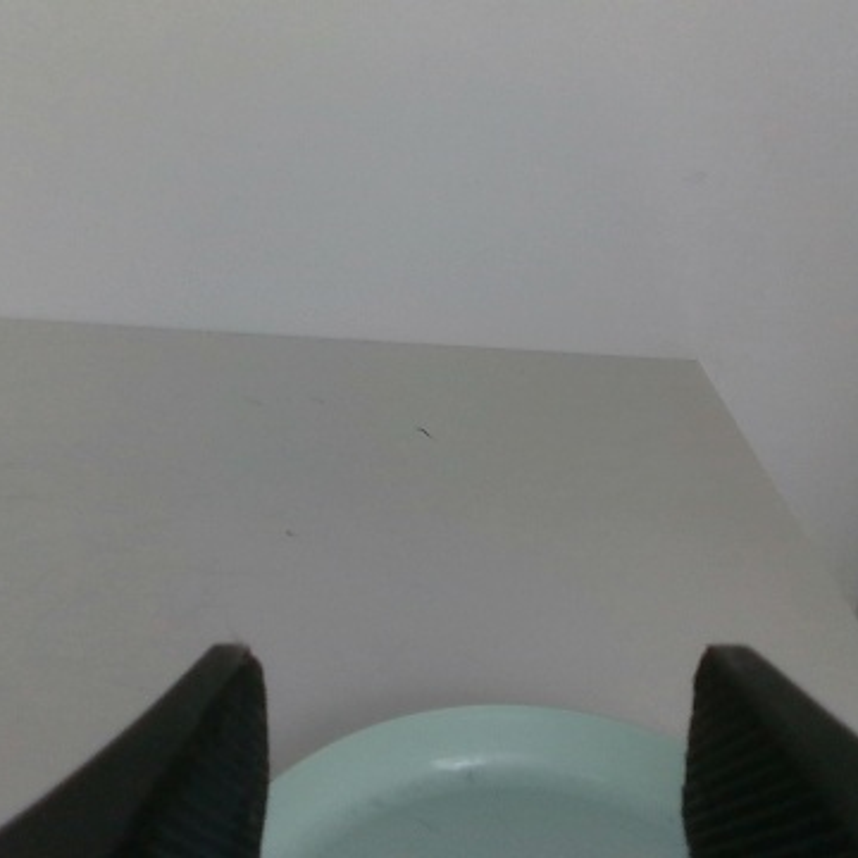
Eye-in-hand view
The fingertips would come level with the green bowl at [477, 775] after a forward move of 6.8 in.
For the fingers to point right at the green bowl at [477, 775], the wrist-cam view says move down.
